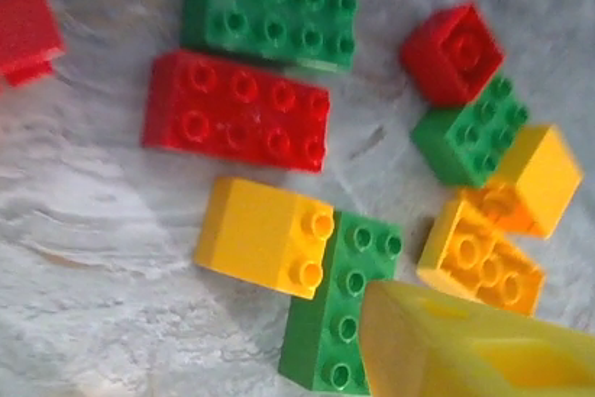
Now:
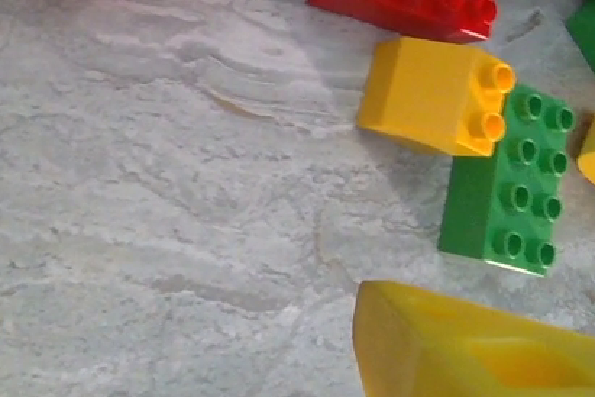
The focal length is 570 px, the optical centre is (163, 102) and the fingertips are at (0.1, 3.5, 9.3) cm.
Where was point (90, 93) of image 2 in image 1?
out of view
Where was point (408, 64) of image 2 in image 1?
[237, 209]
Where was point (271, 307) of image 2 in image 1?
out of view
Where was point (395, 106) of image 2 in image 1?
[224, 249]
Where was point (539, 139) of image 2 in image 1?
[367, 268]
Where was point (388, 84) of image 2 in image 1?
[218, 229]
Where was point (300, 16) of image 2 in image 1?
[135, 159]
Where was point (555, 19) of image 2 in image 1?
[399, 131]
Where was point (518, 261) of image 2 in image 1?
[347, 389]
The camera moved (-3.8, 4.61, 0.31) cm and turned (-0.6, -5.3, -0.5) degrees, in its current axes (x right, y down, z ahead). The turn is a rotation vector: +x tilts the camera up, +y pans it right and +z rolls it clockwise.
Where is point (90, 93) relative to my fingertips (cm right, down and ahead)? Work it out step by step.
Match in image 1: out of view, so can't triangulate
Depth by eye: about 16.3 cm
Right of the camera = (x - centre x) * depth / focal length = (90 - 163) * 16.3 / 570 = -2.1 cm
Down from the camera = (y - centre y) * depth / focal length = (93 - 102) * 16.3 / 570 = -0.3 cm
Offset = (right, down, depth) - fingertips = (-2.1, -0.3, 16.3) - (0.1, 3.5, 9.3) = (-2.2, -3.8, 7.0) cm
Between the fingers? no
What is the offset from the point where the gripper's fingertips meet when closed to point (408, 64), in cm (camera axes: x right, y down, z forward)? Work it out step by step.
Match in image 1: (237, 209)
Lens distortion: small
Corrected for the turn = (237, 209) rotated by (0.6, 5.3, 0.5) degrees = (290, 205)
Disparity in y = 205 - 64 = 141 px
Pixels from centre = 205 - 102 = 103 px
Depth = (focal length * move down - pixels from centre * move ahead) / disparity = (570 * 4.61 - 103 * 0.31) / 141 = (2627.7 - 31.93) / 141 = 2595.77 / 141 = 18.4 cm
Right of the camera = (x - centre x) * depth / focal length = (408 - 163) * 18.4 / 570 = 7.9 cm
Down from the camera = (y - centre y) * depth / focal length = (64 - 102) * 18.4 / 570 = -1.2 cm
Offset = (right, down, depth) - fingertips = (7.9, -1.2, 18.4) - (0.1, 3.5, 9.3) = (7.8, -4.7, 9.1) cm
Between the fingers? no
